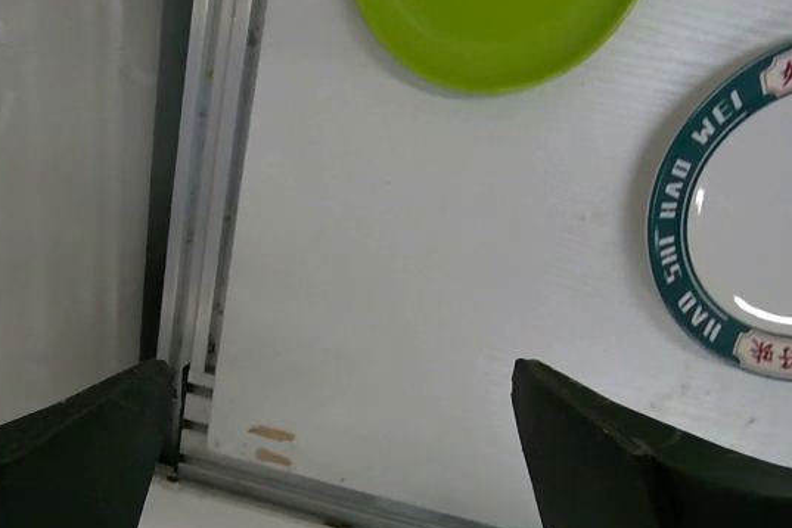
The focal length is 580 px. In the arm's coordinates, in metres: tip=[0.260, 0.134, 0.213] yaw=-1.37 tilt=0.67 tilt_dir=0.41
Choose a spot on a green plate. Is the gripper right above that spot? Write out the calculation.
Green plate: at (481, 19)
Where the gripper would land: (405, 257)
Error right in the picture ≈ 0.039 m
Error up in the picture ≈ 0.128 m
Picture right, in the arm's axes = (cos(yaw), sin(yaw)) = (cos(-1.37), sin(-1.37)) = (0.199, -0.980)
Picture up, in the arm's axes = (-sin(yaw), cos(yaw)) = (0.980, 0.199)
Move = error right × picture right + error up × picture up = 0.039 × (0.199, -0.980) + 0.128 × (0.980, 0.199) = (0.133, -0.013) m
New position = tip + move = (0.260, 0.134) + (0.133, -0.013) = (0.393, 0.121) m
Distance to move = √(0.133² + (-0.013)²) = 0.134 m
Lined up (within 0.02 m)? 0.134 ≥ 0.02, so no
